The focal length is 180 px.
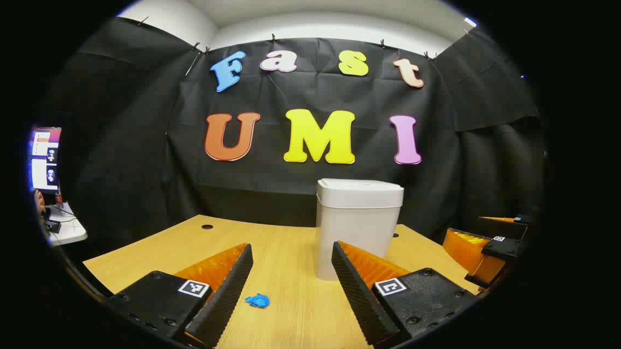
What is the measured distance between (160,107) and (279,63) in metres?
0.735

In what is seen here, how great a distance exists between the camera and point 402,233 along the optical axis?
62.4 centimetres

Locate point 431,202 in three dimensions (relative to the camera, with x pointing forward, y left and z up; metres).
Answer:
(0.759, -0.656, -0.171)

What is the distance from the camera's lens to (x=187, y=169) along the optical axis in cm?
70.7

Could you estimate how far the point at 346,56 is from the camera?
0.819 metres

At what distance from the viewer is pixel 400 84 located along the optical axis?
80.1 centimetres

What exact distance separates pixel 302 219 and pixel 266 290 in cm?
48.2

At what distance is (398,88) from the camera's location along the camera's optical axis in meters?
0.808

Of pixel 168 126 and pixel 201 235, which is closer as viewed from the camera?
pixel 201 235

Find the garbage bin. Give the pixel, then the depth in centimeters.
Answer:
(358, 228), 33.4 centimeters

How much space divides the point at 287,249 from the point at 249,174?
424mm

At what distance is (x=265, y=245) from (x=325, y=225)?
28.3 cm

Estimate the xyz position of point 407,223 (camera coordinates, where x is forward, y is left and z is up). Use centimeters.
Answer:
(80.2, -53.2, -30.1)

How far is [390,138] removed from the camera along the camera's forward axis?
814mm

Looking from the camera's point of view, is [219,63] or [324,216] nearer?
[324,216]

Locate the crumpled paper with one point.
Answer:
(257, 300)

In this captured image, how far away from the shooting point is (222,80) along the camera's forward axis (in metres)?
0.754

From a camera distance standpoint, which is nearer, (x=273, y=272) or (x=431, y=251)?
(x=273, y=272)

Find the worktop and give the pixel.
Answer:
(297, 310)

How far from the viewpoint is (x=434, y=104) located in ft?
2.393
